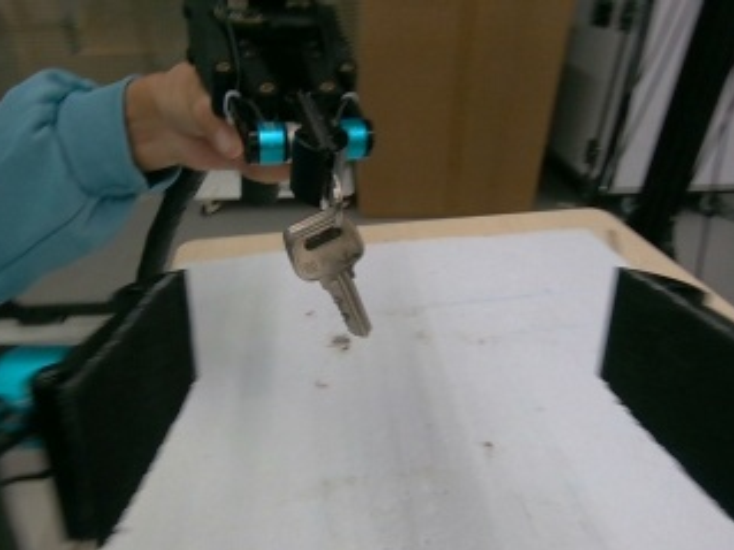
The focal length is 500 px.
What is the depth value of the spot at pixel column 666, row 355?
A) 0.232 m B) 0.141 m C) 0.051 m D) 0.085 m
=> D
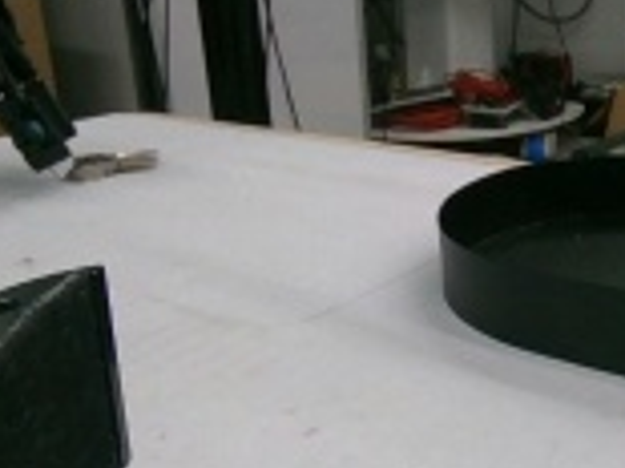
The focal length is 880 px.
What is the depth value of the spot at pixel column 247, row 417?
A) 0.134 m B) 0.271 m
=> B
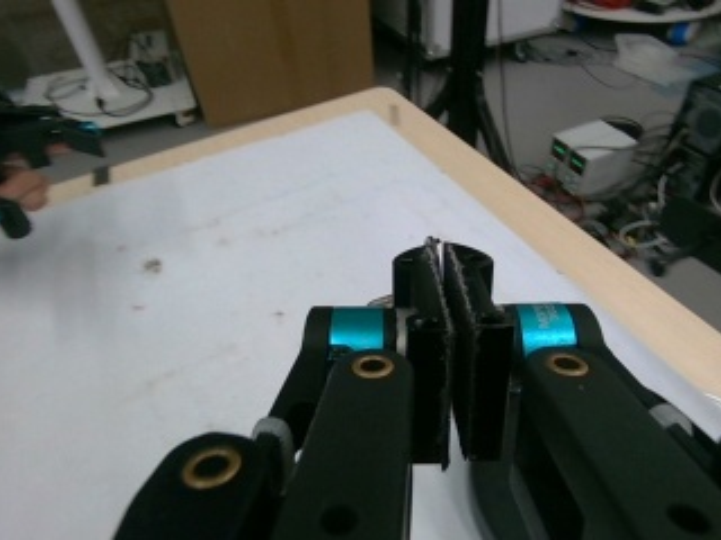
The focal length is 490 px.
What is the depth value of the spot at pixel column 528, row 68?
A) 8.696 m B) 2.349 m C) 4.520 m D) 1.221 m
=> B
